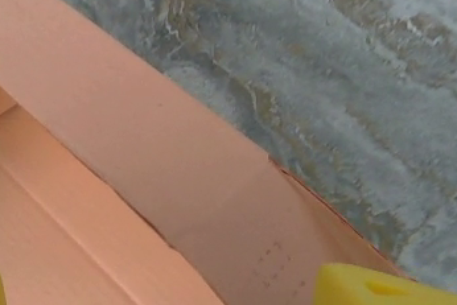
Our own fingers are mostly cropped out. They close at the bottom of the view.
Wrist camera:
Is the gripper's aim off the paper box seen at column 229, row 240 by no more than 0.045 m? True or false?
true
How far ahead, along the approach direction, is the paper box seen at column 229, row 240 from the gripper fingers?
approximately 2.3 cm
